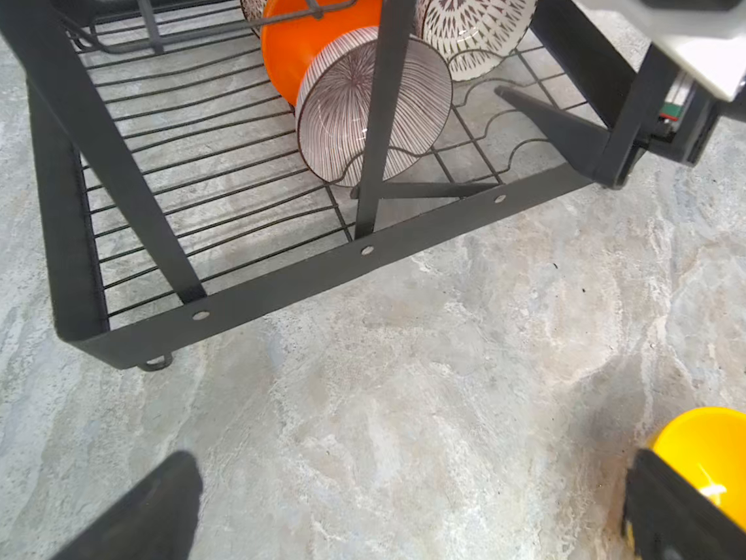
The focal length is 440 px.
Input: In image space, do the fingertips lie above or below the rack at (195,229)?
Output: below
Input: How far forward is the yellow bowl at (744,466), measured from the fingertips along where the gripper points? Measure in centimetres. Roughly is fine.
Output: 10 centimetres
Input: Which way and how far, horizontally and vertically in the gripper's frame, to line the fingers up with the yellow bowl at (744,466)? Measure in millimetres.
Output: 194 millimetres right, 145 millimetres down
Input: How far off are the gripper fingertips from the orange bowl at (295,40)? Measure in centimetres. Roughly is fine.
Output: 30 centimetres
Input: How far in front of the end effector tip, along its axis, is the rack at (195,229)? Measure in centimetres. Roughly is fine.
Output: 22 centimetres
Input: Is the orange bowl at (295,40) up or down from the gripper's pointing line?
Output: up
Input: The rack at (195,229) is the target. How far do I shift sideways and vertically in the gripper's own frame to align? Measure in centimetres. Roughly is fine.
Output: 15 centimetres left, 6 centimetres down
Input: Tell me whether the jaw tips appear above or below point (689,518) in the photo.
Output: above
